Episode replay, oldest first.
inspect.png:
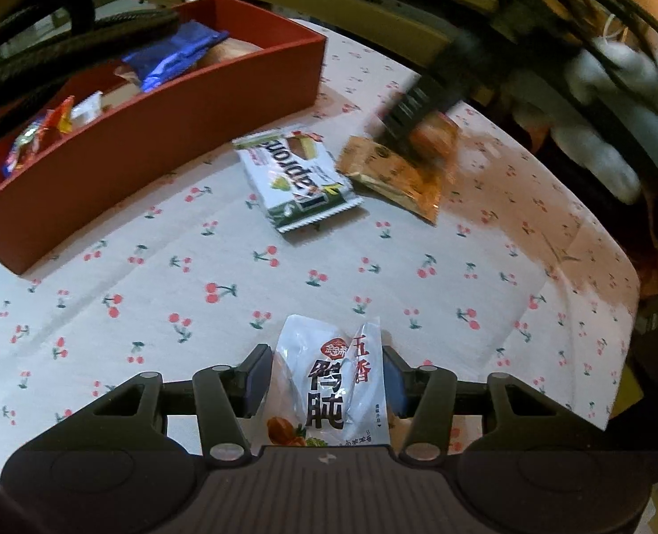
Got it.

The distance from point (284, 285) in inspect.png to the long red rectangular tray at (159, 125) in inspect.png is 13.1 cm.
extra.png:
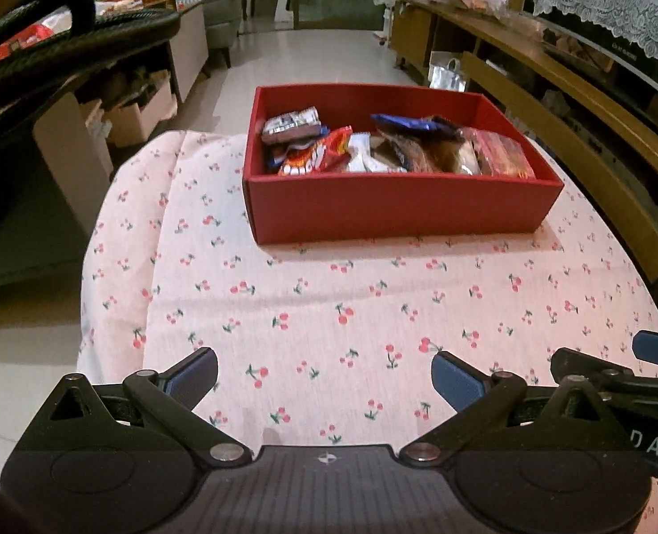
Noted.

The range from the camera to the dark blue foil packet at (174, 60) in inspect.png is 19.8 cm.
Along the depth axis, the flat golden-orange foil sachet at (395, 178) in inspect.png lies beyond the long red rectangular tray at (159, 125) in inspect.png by 4.2 cm.
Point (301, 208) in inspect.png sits 19.7 cm from the camera.
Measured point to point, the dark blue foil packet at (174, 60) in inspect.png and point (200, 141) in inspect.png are 7.3 cm apart.
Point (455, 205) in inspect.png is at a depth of 23.8 cm.
